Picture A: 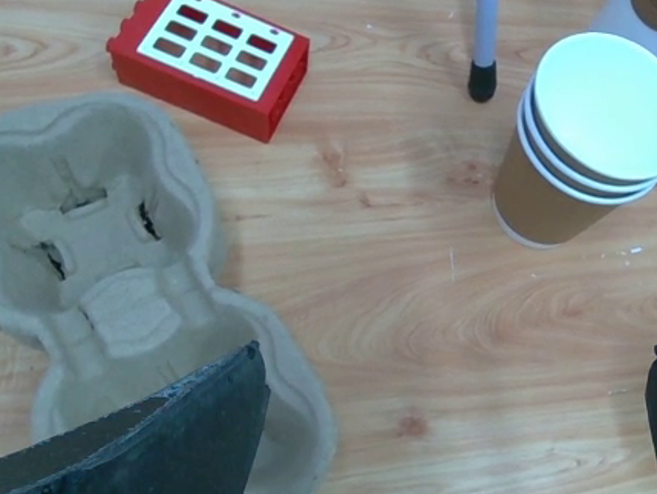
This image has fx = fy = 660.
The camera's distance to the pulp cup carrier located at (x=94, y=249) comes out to 355mm.
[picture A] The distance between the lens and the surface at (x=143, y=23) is 420mm.
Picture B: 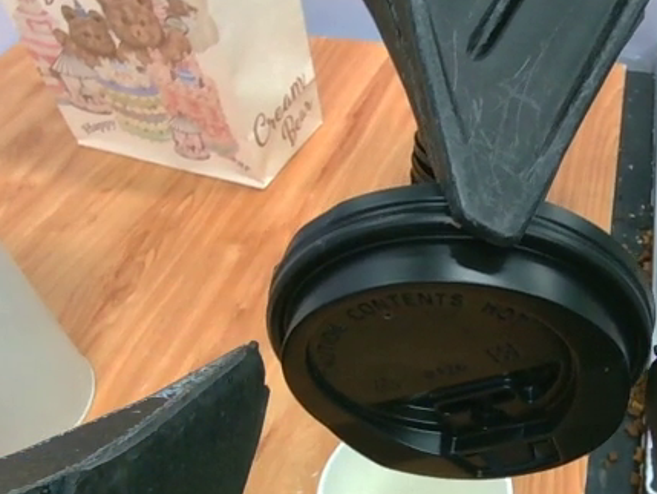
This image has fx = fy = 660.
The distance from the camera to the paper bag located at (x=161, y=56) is 558mm.
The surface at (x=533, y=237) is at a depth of 115mm.
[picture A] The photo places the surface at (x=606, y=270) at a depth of 415mm.
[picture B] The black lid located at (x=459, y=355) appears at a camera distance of 133mm.
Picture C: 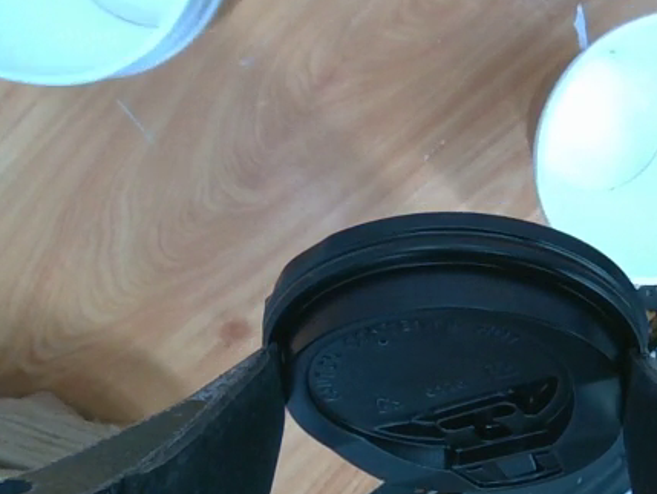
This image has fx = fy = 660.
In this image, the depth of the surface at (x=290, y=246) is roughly 321mm.
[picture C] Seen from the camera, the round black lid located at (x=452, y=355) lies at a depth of 130mm.
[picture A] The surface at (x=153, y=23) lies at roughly 421mm from the camera.
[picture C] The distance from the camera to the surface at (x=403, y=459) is 158mm.
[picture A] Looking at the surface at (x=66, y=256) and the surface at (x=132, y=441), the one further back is the surface at (x=66, y=256).
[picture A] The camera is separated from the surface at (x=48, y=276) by 338mm.
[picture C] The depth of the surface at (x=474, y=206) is 304mm.
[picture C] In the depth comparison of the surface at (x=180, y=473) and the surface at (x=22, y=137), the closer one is the surface at (x=180, y=473).
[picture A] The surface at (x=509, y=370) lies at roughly 382mm from the camera.
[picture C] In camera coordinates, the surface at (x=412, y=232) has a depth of 123mm.
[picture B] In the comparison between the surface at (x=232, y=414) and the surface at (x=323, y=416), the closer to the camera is the surface at (x=232, y=414).
